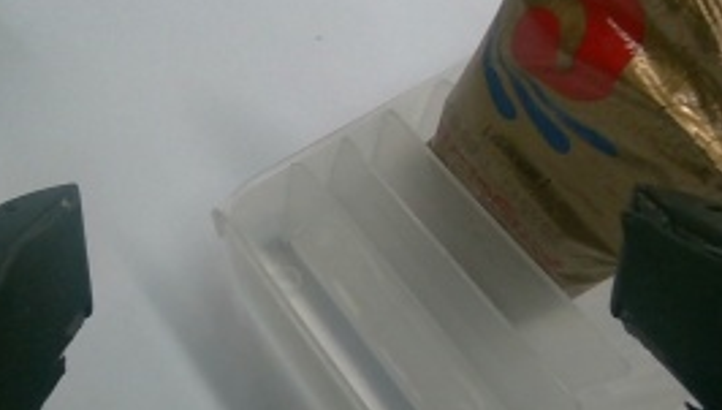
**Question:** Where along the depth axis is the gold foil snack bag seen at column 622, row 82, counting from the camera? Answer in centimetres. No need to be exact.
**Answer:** 13 cm

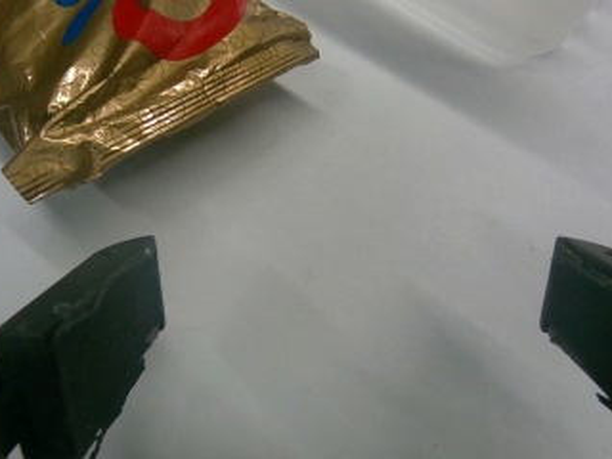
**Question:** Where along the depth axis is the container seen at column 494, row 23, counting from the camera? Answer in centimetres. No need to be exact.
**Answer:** 18 cm

